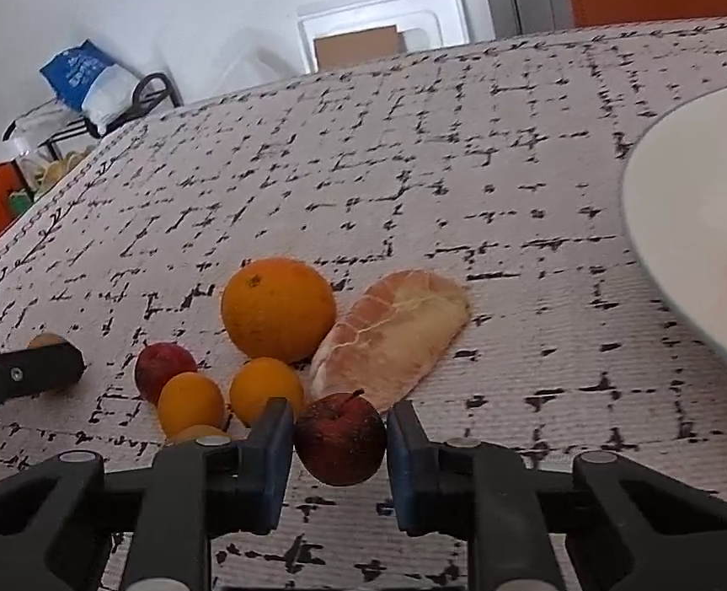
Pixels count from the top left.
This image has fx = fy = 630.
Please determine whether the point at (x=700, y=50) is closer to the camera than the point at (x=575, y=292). nope
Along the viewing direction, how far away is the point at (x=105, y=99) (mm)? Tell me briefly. About 1702 mm.
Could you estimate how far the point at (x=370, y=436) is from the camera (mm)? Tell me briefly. Estimated at 128 mm.
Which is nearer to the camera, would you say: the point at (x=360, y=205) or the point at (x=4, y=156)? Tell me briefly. It looks like the point at (x=360, y=205) is nearer.
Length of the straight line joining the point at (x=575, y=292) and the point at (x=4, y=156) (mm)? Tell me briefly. I get 2427 mm.
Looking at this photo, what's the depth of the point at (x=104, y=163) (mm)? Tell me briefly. Roughly 488 mm from the viewpoint.
